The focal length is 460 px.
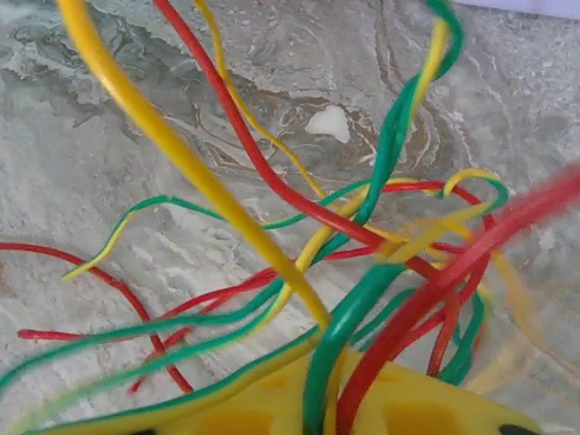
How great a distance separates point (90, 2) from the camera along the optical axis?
28.1cm

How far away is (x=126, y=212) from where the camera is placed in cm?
21.9

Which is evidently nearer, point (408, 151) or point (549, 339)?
point (549, 339)

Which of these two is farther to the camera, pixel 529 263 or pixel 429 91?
pixel 429 91

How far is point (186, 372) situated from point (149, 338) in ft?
0.072

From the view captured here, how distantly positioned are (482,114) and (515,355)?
0.334 feet

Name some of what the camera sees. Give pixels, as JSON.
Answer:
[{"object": "green-and-yellow twist", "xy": [416, 85]}]

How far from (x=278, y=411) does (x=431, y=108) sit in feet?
0.551

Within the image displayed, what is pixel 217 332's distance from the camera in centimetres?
18.8

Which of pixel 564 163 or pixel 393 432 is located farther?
pixel 564 163

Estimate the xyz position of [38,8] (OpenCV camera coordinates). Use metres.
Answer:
(-0.154, -0.128, 0.288)

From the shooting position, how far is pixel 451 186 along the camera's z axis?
0.187m

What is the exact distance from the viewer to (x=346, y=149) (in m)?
0.205

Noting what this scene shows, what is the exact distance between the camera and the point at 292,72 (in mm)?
228

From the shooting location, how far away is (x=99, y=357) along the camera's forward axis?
0.197 metres

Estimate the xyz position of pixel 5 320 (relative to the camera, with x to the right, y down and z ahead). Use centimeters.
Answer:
(-12.5, 4.6, 21.3)

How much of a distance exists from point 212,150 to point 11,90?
0.439 ft

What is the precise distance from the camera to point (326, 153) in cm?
20.7
